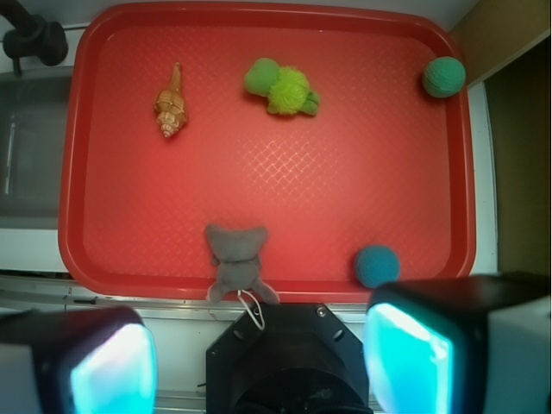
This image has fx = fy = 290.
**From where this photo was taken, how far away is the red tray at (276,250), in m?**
Roughly 0.281 m from the viewpoint.

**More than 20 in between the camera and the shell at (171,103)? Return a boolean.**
False

